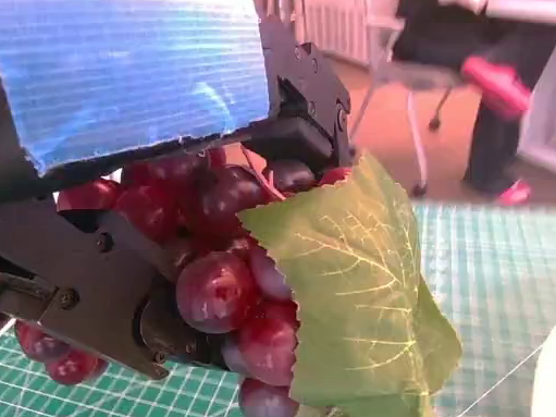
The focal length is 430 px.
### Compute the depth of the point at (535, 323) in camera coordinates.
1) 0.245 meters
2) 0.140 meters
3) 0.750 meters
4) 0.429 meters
1

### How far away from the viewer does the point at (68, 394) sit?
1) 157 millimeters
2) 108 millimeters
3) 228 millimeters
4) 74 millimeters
3

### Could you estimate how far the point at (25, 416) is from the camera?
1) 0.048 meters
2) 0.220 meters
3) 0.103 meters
2

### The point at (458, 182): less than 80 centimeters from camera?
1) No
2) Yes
1

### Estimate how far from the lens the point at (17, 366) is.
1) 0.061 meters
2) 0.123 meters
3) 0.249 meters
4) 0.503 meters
3

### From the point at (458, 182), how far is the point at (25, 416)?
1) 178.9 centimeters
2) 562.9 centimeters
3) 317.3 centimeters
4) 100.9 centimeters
1

